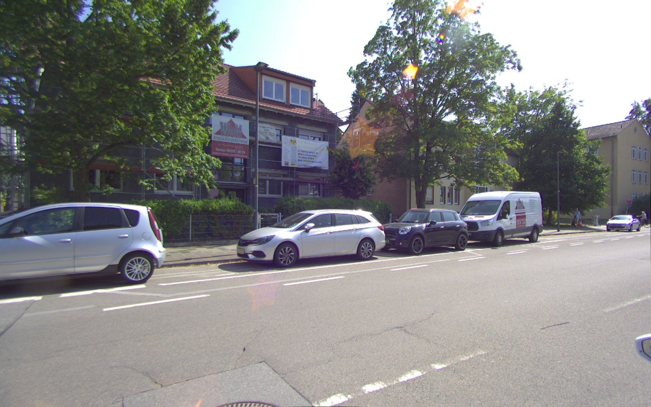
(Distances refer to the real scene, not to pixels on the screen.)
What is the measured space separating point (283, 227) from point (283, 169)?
12.2m

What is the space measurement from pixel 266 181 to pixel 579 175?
105 feet

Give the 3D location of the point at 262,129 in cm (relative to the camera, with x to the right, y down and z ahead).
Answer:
(-368, -415, 1887)

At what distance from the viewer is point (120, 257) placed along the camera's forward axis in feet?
21.4

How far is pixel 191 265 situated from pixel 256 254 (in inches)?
67.1

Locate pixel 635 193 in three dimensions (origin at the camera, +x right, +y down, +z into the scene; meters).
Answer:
(49.83, -1.88, 54.00)

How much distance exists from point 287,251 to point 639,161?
69429 mm

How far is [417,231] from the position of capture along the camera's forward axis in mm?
11712

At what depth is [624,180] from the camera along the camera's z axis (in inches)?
2049

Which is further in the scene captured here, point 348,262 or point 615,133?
point 615,133

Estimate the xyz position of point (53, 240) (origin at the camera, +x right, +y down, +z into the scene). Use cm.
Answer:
(-480, 58, 585)

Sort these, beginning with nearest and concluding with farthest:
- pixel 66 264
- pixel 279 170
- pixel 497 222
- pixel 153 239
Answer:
pixel 66 264 → pixel 153 239 → pixel 497 222 → pixel 279 170

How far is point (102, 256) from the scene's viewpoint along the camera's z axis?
20.5ft

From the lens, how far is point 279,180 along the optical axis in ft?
68.2

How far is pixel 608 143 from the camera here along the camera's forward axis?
51108mm

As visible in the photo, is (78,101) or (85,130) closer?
(78,101)

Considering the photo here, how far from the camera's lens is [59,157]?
372 inches

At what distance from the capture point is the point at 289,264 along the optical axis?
863 centimetres

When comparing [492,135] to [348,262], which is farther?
[492,135]

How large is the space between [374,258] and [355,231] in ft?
3.04

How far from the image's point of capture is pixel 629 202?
48.4 meters

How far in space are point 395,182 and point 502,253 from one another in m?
17.4

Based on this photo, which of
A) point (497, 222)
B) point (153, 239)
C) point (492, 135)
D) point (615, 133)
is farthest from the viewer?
point (615, 133)
